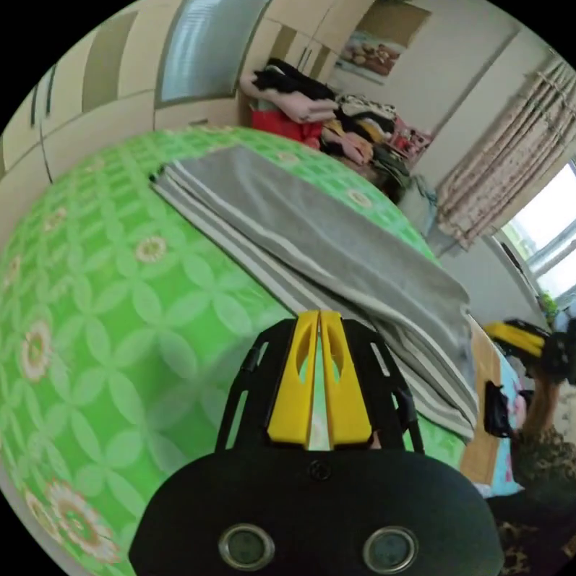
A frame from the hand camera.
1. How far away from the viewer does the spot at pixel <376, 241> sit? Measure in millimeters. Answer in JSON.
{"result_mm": 370}
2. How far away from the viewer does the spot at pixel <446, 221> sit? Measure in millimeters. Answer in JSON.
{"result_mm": 1342}
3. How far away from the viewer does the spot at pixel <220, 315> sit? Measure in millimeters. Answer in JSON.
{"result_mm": 214}
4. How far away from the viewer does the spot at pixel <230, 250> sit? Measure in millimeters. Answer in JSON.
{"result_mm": 265}
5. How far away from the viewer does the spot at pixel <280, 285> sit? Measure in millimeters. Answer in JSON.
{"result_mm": 253}
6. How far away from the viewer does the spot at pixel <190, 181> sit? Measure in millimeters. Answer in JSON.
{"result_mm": 314}
